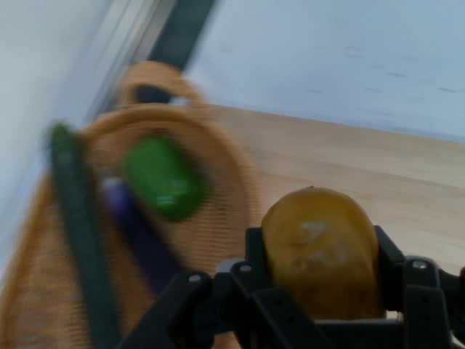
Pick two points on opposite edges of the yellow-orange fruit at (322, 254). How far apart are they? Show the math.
Physical size ≈ 4.0 cm
Endpoints: (267, 260), (378, 249)
Apparent size = √((378 − 267)² + (260 − 249)²) = 112 px
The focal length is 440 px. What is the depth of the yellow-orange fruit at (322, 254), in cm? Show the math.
Distance = focal length × physical size ÷ apparent size = 440 × 4.0 ÷ 112 = 15.7 cm
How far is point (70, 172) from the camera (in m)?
0.431
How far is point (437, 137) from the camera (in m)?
0.451
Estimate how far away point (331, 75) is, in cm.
50.8
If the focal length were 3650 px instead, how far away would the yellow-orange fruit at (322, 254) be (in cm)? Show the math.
Distance = focal length × physical size ÷ apparent size = 3650 × 4.0 ÷ 112 = 130.4 cm
